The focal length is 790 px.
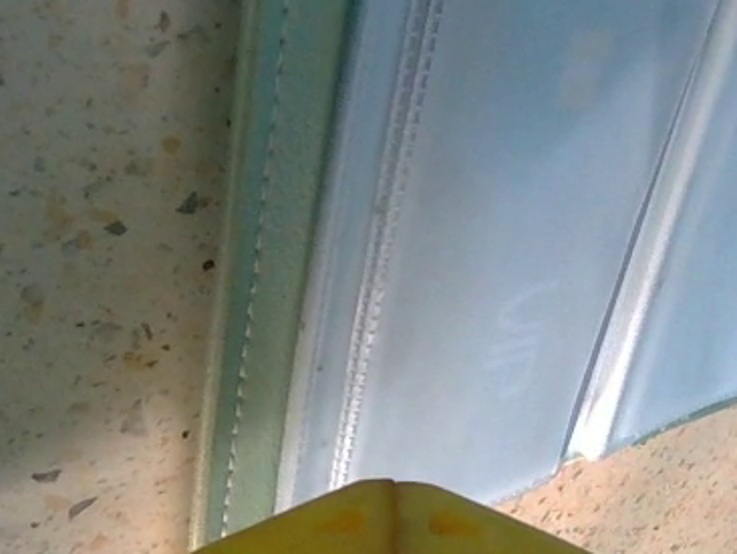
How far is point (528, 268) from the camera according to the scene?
0.116m

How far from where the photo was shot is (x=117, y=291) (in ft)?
0.295

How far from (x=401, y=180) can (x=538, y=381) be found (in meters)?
0.054

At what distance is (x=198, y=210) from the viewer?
0.299 feet

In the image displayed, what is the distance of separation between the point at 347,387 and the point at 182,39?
0.050 m

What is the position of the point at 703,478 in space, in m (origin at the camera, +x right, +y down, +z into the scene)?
(0.094, 0.056, 0.220)

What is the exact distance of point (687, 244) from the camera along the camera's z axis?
14.3 cm

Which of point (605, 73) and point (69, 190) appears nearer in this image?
point (69, 190)

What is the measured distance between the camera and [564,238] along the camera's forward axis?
11.8 centimetres

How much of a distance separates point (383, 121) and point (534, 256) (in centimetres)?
3.8

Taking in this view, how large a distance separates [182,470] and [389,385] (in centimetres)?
3.0

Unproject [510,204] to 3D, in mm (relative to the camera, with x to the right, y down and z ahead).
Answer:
(19, -10, 107)

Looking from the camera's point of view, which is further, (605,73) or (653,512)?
(653,512)

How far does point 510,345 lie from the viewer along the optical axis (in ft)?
0.399

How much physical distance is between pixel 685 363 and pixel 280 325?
0.103 metres

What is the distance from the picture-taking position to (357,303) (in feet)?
0.327

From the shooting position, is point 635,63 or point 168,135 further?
point 635,63

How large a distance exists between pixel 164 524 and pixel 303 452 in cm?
2.2

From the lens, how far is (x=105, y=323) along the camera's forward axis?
0.299 ft

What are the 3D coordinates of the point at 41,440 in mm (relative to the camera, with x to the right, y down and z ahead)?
(-38, 19, 93)

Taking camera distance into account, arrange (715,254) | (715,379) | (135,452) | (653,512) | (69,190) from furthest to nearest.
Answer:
(653,512) > (715,379) > (715,254) > (135,452) > (69,190)

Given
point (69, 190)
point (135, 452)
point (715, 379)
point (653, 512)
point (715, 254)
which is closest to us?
point (69, 190)

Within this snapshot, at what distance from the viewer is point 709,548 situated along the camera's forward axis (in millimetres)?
250
